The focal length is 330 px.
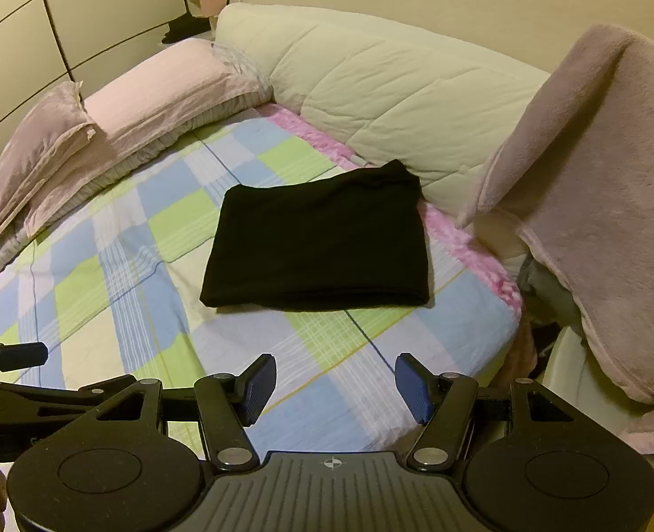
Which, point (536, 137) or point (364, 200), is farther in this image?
point (364, 200)

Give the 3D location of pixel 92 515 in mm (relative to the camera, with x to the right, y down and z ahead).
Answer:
(-38, 40, 30)

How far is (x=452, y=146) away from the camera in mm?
462

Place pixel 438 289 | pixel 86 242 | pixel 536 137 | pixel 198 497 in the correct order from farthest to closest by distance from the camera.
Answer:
pixel 86 242
pixel 438 289
pixel 536 137
pixel 198 497

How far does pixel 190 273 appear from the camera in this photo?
1.716 feet

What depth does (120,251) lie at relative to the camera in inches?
22.79

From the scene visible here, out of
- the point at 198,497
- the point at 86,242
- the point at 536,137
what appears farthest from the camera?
the point at 86,242

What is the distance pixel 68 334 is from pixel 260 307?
0.402 m

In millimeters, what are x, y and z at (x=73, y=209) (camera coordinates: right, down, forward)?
(-687, -163, 683)

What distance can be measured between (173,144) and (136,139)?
0.366 feet

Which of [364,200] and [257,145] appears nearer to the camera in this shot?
[364,200]

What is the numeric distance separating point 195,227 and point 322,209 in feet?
0.850

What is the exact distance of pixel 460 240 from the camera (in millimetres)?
483

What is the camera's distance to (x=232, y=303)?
448 mm

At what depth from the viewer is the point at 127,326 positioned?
46.9 centimetres

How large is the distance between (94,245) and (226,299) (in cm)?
41.6

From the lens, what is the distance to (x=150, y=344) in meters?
0.443

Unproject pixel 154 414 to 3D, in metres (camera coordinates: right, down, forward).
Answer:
(-0.043, 0.036, 0.067)

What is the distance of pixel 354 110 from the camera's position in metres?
0.608

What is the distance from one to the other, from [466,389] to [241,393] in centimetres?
6.5

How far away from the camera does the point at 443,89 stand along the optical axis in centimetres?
44.7

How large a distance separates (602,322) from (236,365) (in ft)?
1.464

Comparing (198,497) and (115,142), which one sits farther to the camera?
(115,142)
